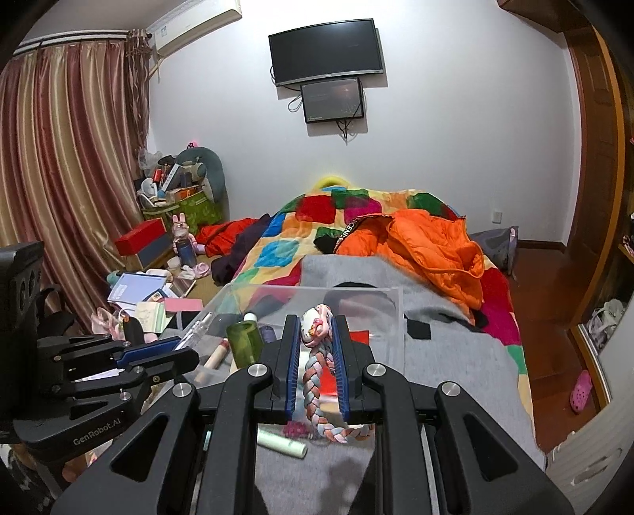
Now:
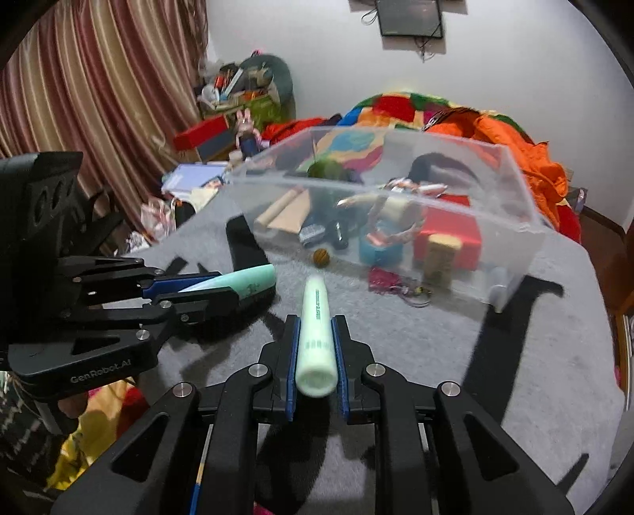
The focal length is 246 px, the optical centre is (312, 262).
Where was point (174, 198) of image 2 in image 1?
[121, 310]
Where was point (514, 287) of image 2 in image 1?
hidden
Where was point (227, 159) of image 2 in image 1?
[166, 266]
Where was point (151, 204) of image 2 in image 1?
[100, 314]
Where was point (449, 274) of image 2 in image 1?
[341, 424]
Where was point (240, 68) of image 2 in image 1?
[176, 163]
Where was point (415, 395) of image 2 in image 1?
on the gripper
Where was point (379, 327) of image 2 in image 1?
[294, 463]
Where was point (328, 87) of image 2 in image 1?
[258, 180]
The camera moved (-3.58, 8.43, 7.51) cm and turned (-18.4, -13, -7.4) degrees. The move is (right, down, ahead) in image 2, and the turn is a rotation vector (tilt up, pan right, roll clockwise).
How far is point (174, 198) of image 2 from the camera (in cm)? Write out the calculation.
Same point in image 1: (121, 310)
Lens distortion: too large to triangulate
Depth by eye: about 80.0 cm
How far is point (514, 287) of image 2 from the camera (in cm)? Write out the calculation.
Same point in image 1: hidden, so can't triangulate
Depth by eye: about 12.3 cm
